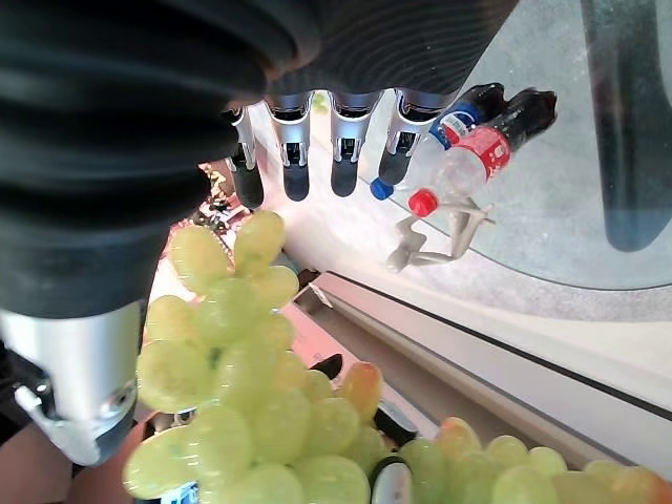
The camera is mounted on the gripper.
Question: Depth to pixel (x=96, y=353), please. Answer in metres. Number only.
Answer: 0.063

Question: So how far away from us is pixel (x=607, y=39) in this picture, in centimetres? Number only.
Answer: 34.9

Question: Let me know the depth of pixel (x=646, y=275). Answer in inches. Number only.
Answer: 18.9

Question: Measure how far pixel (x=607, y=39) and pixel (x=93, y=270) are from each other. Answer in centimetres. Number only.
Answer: 51.3

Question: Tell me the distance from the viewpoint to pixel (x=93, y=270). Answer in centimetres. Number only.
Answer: 5.3

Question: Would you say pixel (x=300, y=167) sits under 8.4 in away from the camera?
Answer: yes

